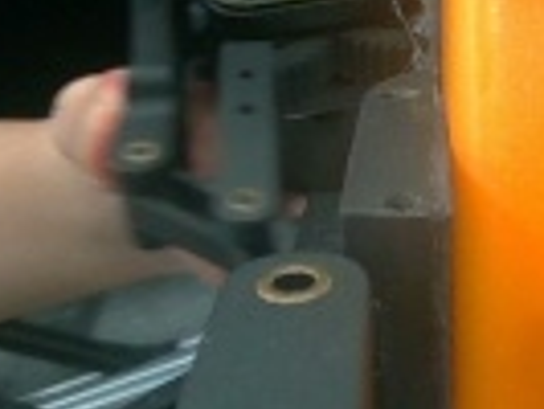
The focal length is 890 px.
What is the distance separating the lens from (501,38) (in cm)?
7.1

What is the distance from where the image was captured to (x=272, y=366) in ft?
0.214

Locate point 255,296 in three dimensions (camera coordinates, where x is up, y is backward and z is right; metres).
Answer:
(-0.007, -0.074, -0.001)

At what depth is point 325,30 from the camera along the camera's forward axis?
194 millimetres

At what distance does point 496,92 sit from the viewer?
0.072 m

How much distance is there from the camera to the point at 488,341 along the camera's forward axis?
83 millimetres

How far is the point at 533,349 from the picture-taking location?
0.082 metres

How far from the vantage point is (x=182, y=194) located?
17.5 cm

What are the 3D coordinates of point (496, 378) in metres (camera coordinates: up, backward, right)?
(-0.017, -0.083, 0.021)

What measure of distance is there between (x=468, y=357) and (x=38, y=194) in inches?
11.10

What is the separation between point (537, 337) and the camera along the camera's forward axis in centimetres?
8.1

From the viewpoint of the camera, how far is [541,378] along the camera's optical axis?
0.268 ft

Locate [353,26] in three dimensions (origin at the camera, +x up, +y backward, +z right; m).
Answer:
(0.039, -0.194, 0.018)

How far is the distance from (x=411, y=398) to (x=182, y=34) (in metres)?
0.131

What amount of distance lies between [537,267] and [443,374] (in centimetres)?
1.3
